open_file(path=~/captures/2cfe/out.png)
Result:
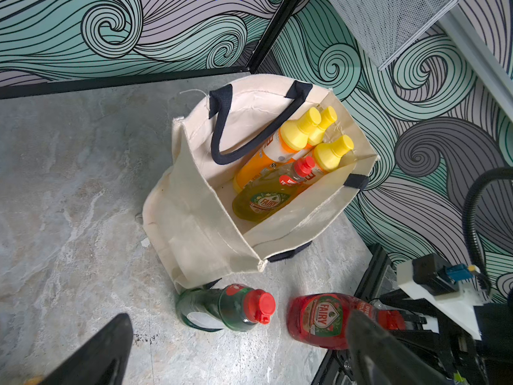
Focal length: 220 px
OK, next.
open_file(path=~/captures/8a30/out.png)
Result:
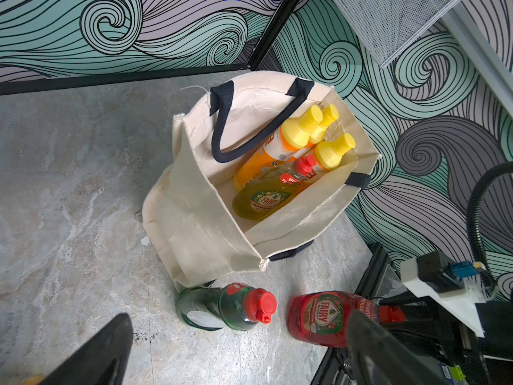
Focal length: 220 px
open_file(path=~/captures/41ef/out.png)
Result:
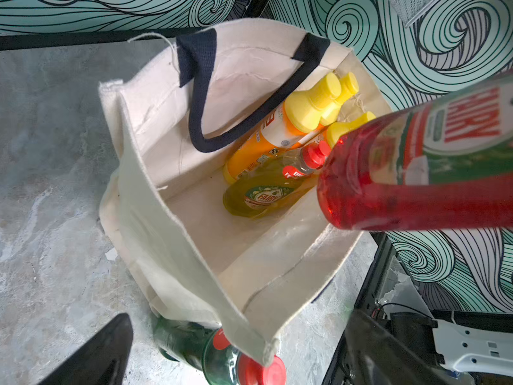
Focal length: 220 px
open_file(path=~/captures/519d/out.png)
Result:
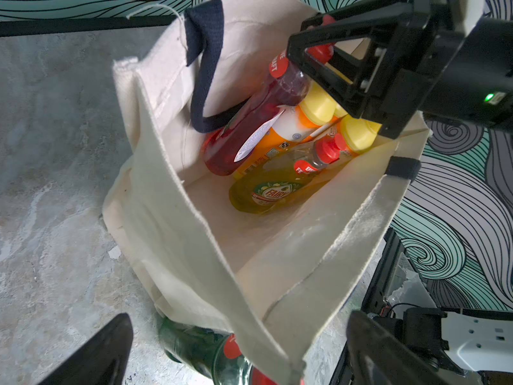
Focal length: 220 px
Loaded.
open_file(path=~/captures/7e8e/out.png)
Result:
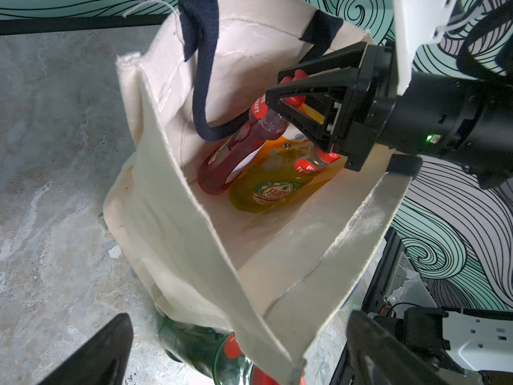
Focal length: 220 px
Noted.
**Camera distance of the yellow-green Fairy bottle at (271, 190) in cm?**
32.4 cm

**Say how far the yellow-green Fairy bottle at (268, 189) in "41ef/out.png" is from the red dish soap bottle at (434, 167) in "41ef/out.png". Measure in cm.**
22.7 cm

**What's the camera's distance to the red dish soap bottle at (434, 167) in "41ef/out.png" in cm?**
11.4 cm

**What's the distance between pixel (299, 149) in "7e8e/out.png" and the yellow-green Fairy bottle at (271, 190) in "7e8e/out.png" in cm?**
7.2 cm

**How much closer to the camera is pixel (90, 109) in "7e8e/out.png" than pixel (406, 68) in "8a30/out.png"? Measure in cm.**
26.9 cm

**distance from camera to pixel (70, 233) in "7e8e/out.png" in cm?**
24.5 cm

